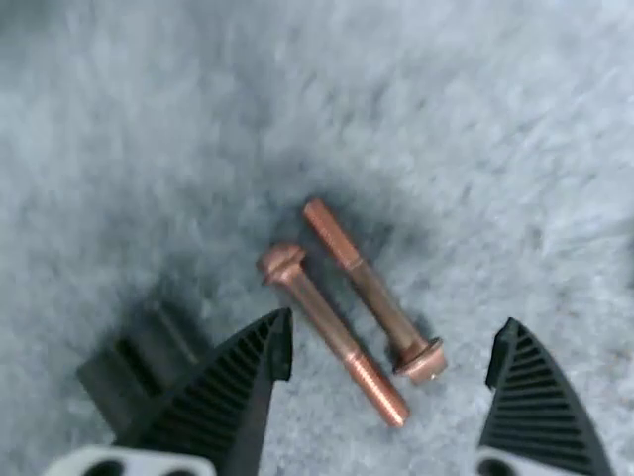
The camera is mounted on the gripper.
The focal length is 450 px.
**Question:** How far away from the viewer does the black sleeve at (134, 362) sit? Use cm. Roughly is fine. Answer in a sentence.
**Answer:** From the lens, the black sleeve at (134, 362) is about 14 cm away.

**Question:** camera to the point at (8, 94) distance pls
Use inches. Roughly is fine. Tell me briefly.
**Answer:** The point at (8, 94) is at a depth of 7 in.

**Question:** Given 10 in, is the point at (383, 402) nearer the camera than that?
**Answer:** yes

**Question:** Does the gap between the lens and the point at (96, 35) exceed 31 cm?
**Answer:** no

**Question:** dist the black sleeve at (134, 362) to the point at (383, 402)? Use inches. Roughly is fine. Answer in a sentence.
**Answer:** A string stretched from the black sleeve at (134, 362) to the point at (383, 402) would measure 3 in.

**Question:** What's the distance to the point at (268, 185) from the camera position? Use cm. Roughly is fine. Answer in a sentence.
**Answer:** The camera is separated from the point at (268, 185) by 17 cm.

